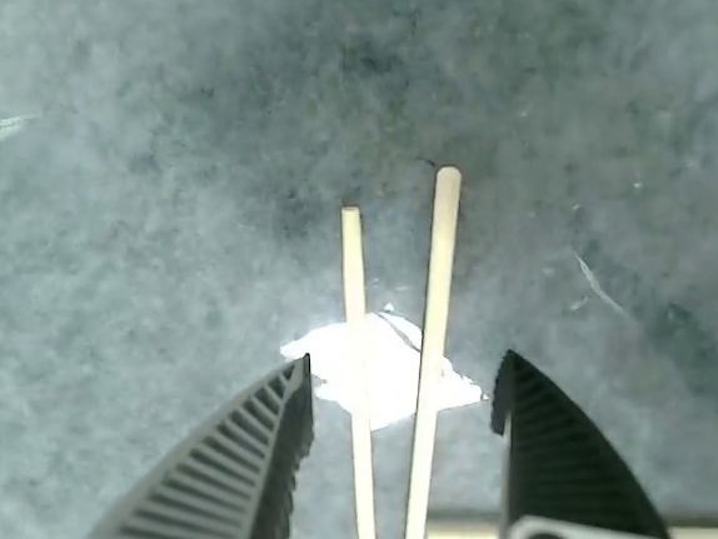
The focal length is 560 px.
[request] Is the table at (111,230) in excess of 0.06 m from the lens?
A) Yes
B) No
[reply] A
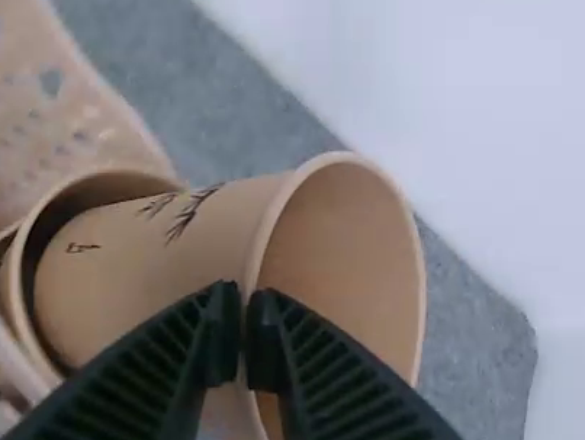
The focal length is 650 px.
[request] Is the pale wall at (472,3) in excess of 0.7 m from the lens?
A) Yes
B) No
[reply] B
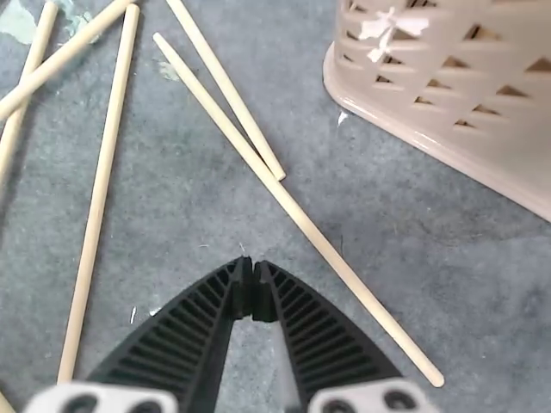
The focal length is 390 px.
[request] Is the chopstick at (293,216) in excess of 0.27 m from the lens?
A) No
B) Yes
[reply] A
